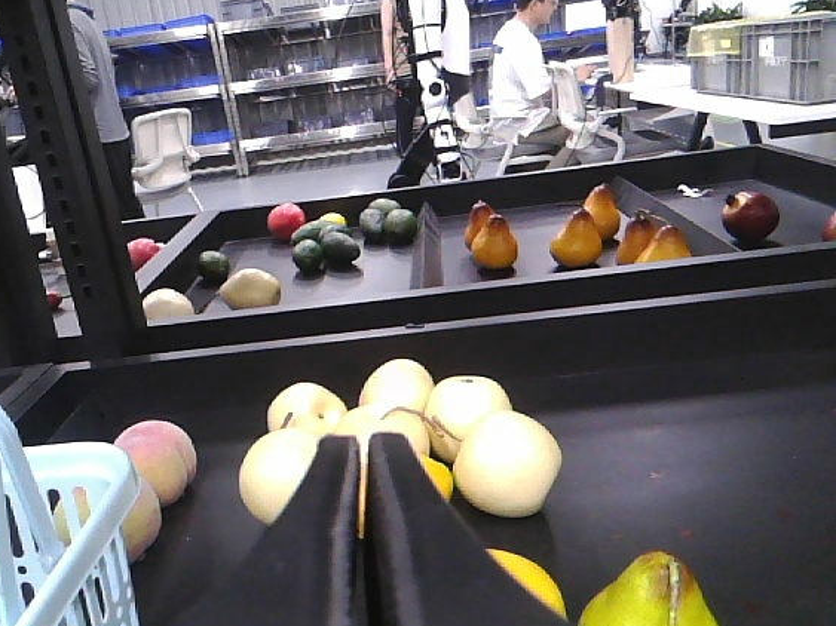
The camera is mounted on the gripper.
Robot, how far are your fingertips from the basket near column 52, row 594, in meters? 0.269 m
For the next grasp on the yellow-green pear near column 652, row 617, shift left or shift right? right
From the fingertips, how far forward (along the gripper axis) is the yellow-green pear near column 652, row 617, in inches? 7.7 in
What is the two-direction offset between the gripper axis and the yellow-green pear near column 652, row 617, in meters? right by 0.154 m; down by 0.217 m
